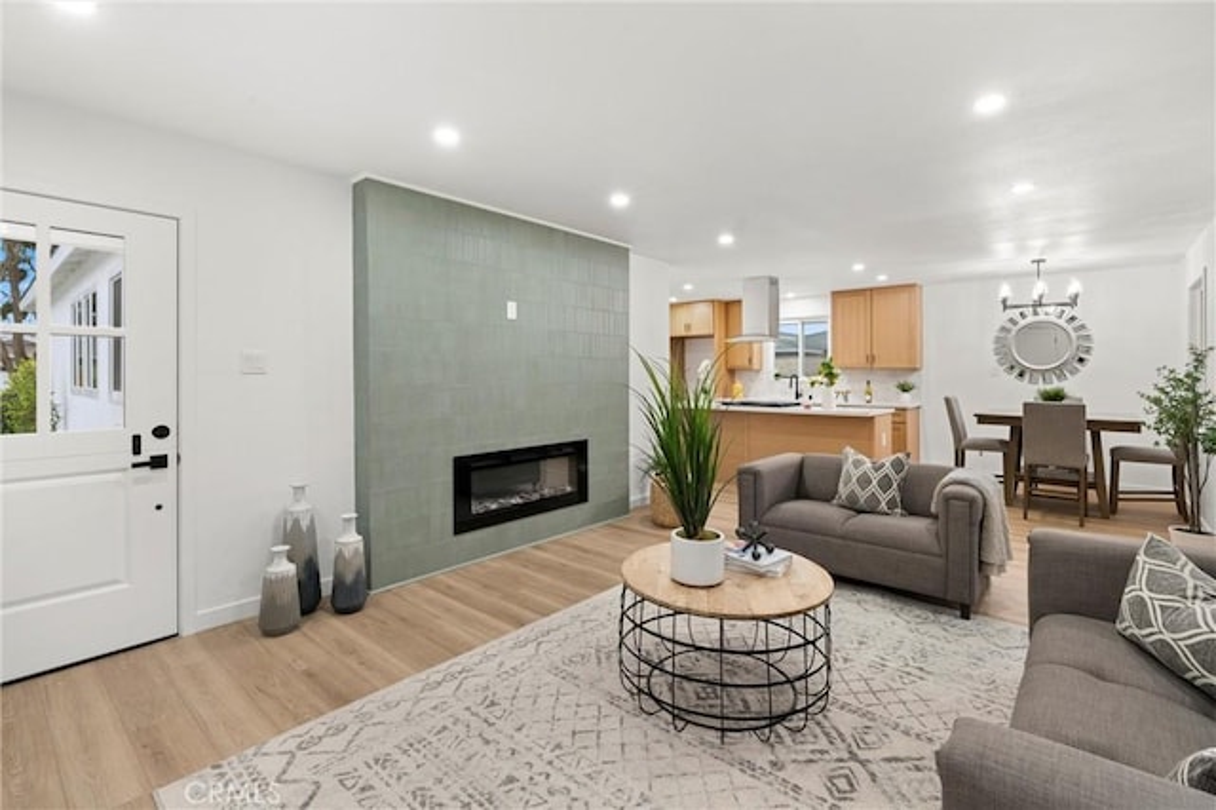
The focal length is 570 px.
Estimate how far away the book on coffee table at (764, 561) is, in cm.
236.7
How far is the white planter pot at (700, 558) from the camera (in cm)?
216.8
